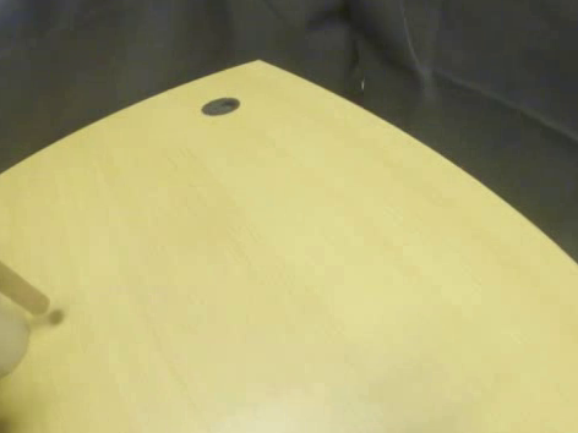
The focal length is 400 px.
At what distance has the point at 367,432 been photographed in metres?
0.205

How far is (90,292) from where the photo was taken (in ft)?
1.020

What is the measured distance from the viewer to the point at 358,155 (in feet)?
1.338

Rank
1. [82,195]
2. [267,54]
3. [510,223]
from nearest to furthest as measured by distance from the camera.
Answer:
1. [510,223]
2. [82,195]
3. [267,54]

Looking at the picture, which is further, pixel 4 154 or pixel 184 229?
pixel 4 154

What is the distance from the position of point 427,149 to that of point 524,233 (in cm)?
14.7

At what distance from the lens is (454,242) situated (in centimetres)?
31.1

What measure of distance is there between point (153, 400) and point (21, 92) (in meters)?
0.597

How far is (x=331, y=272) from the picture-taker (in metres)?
0.300

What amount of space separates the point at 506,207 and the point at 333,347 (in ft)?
0.751

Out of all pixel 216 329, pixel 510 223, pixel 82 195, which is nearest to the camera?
pixel 216 329

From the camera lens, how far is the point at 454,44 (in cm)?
52.3

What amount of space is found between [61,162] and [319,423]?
1.683ft

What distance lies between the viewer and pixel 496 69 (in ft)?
1.591

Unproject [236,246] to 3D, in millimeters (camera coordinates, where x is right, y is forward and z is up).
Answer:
(-44, 330, -28)

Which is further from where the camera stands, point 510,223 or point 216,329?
point 510,223

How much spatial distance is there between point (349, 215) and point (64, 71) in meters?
0.546

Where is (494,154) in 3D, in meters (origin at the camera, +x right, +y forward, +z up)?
(0.318, 0.552, 0.126)

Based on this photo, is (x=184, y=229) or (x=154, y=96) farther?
(x=154, y=96)

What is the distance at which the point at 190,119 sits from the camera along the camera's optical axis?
1.697 feet

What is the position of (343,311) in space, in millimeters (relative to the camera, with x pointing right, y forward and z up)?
(40, 273, -76)

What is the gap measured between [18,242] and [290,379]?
0.357 metres

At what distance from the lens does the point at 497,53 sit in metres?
0.467
